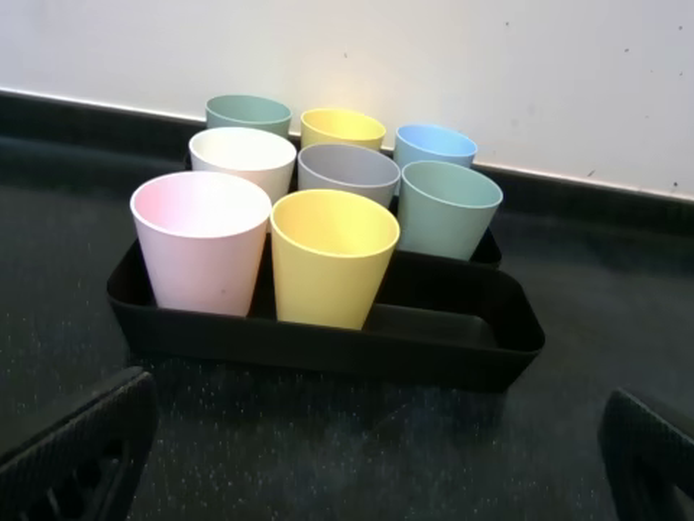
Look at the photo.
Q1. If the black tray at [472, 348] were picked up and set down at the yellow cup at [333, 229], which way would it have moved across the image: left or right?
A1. Left.

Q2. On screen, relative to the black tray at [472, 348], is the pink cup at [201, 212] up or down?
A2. Up.

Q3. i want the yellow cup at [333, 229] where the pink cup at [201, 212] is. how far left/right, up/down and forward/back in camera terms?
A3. Left 82mm, up 10mm and back 12mm.

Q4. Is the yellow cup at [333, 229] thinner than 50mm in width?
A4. No.

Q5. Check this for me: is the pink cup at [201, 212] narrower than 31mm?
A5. No.

